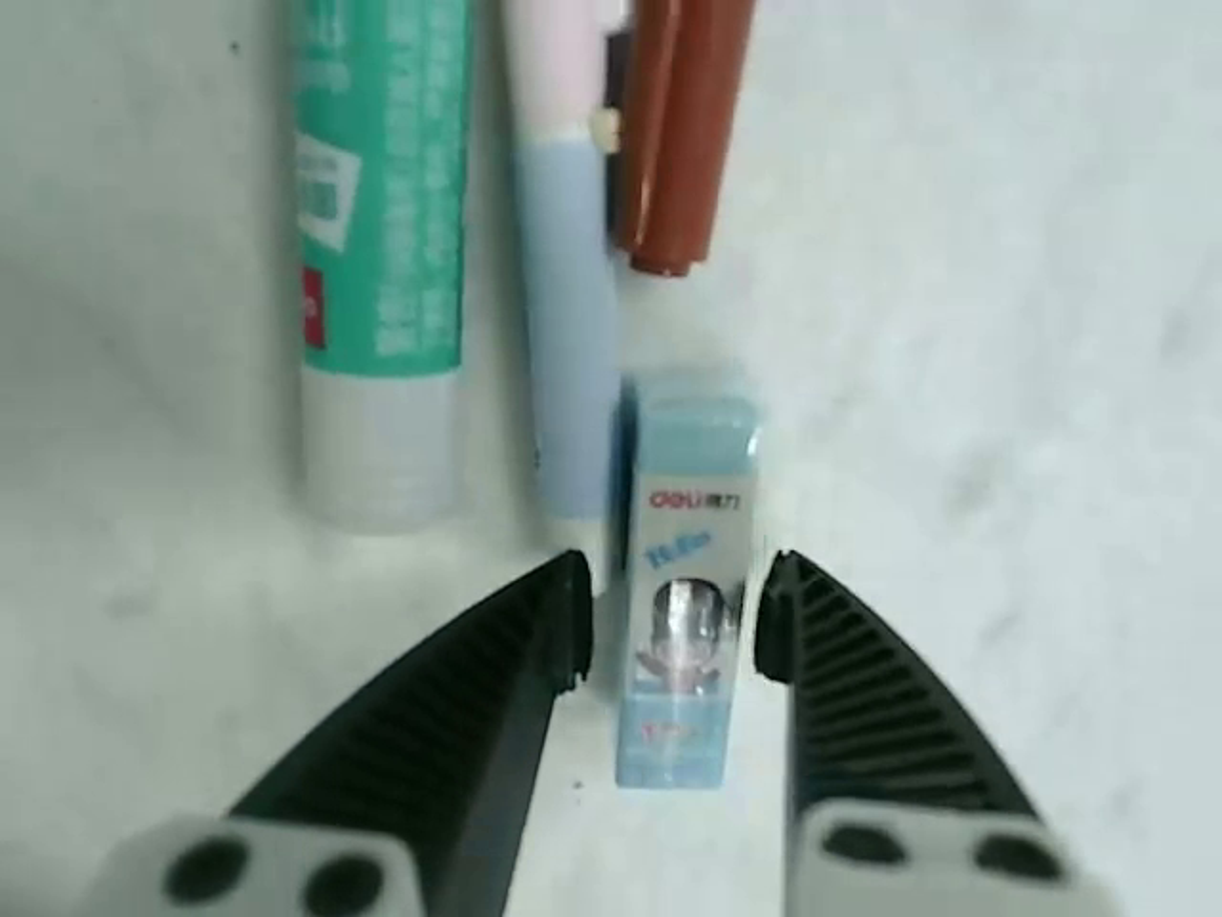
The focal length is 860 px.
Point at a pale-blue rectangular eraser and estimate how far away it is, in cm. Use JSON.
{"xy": [688, 459], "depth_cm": 13.7}
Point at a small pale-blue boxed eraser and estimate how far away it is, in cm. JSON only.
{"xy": [688, 574], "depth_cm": 14.4}
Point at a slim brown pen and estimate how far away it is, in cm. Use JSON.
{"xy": [680, 117], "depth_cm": 11.9}
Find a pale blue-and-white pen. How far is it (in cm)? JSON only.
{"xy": [569, 287], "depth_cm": 13.1}
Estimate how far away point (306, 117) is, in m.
0.116
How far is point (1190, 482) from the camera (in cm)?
16.9
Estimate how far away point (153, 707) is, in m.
0.172
